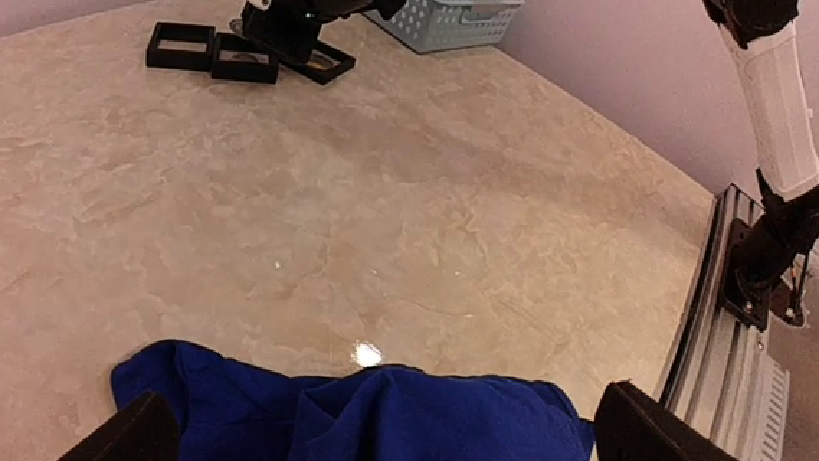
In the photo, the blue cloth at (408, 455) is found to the right of the gripper.
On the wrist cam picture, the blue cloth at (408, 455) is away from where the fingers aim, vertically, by 8.6 cm down.
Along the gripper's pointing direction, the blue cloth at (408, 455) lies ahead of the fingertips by 4.6 cm.
